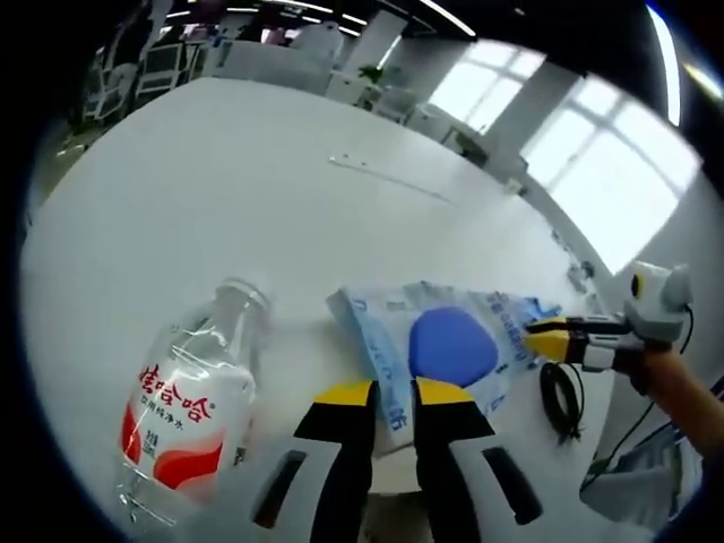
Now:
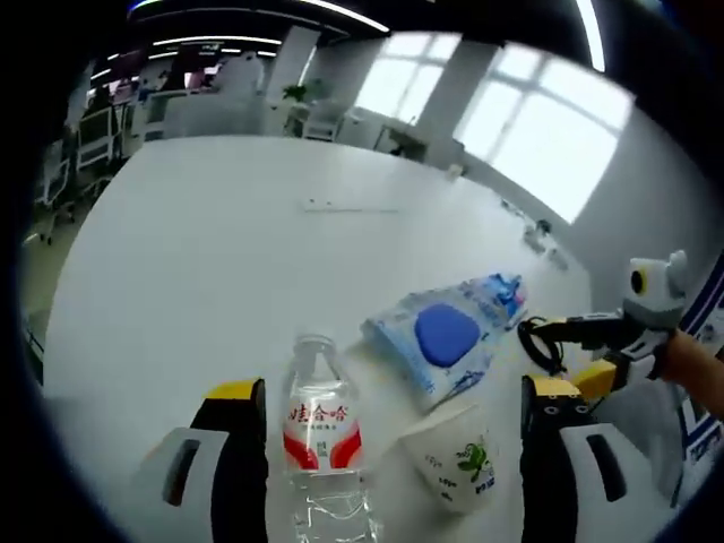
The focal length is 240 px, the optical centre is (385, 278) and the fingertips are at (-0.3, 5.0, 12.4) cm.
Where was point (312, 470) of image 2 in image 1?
[130, 460]
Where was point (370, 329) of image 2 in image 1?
[341, 307]
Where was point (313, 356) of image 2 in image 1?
[236, 315]
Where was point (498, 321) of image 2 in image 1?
[523, 354]
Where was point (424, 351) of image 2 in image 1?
[412, 363]
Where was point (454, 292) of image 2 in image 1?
[480, 300]
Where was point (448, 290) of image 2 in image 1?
[473, 294]
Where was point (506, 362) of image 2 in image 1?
[518, 410]
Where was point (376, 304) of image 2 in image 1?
[370, 281]
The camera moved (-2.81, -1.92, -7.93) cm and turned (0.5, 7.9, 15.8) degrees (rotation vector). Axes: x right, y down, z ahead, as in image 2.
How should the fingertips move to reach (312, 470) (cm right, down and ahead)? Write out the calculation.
Same point in image 1: (130, 460)
Lens distortion: too large to triangulate
Depth by eye ≈ 9.1 cm
Right of the camera ≈ -3.8 cm
Down from the camera ≈ 10.0 cm
From the fingertips = (right, down, depth) − fingertips = (-3.8, 10.0, 9.1) − (-0.3, 5.0, 12.4) = (-3.5, 5.0, -3.3) cm
Would the fingertips close on that exact spot? no
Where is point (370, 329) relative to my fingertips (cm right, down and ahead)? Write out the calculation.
Same point in image 1: (341, 307)
Lens distortion: small
Corrected for the turn = (341, 307) rotated by (-0.5, -7.9, -15.8) degrees = (316, 326)
Disparity in x = 316 − 370 = -54 px
Pixels from centre = 316 − 385 = -69 px
Depth = (focal length × move right − pixels from centre × move ahead) ÷ disparity = (240 × (-2.81) − (-69) × (-7.93)) ÷ (-54) = (-674.4 − 547.17) ÷ (-54) = -1221.57 ÷ (-54) = 22.6 cm
Right of the camera ≈ -1.4 cm
Down from the camera ≈ 5.0 cm
From the fingertips = (right, down, depth) − fingertips = (-1.4, 5.0, 22.6) − (-0.3, 5.0, 12.4) = (-1.1, 0.0, 10.2) cm
Would the fingertips close on that exact spot? no
